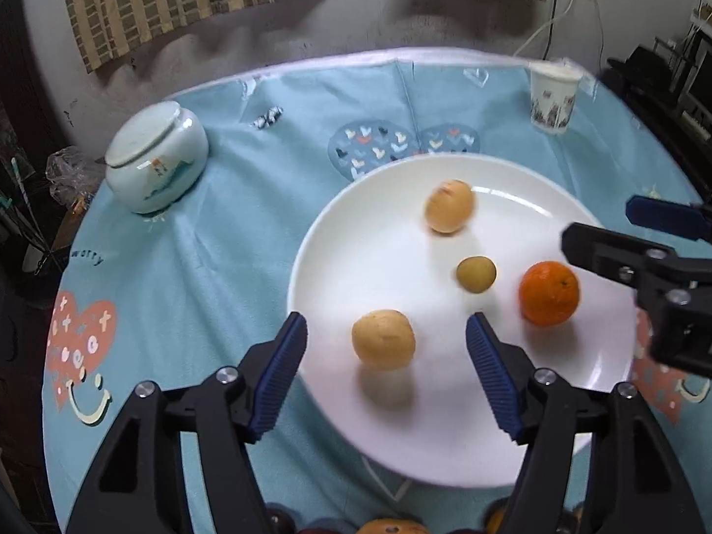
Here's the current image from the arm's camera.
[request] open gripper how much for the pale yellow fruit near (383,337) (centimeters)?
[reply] 3.5
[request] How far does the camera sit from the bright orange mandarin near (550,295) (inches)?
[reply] 6.7
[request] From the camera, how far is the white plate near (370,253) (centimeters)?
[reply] 22.8
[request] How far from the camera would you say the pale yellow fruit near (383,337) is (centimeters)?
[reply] 16.2
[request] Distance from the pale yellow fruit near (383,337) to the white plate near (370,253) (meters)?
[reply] 0.080
